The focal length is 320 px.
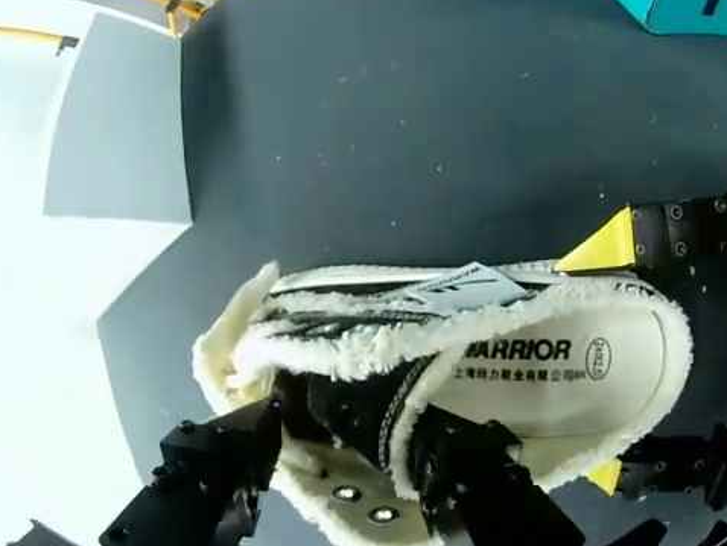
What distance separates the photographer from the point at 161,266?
0.951 feet

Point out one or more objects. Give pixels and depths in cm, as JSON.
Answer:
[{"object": "printed insole", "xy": [560, 364], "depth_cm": 11.2}, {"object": "tongue", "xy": [361, 406], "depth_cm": 10.2}]

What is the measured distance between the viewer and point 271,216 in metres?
0.216

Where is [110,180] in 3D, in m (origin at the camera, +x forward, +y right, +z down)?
(0.190, -0.199, -0.078)

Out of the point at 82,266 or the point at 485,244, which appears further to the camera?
the point at 82,266

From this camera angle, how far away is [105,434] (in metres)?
0.402

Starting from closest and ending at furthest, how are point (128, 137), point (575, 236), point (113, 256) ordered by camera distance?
point (575, 236)
point (128, 137)
point (113, 256)

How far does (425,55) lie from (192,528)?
0.232m

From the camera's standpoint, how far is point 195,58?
277 mm

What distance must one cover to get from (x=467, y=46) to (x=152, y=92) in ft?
0.984

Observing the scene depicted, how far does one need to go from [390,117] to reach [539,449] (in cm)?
18.6

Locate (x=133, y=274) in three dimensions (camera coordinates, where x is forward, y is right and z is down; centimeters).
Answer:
(30.8, -27.0, -0.1)

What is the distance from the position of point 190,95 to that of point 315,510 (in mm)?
374

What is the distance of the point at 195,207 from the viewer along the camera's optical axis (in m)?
0.261

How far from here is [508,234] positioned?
147mm

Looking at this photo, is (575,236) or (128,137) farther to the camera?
(128,137)

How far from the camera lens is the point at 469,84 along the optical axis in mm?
152

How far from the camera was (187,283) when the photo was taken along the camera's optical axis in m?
0.267
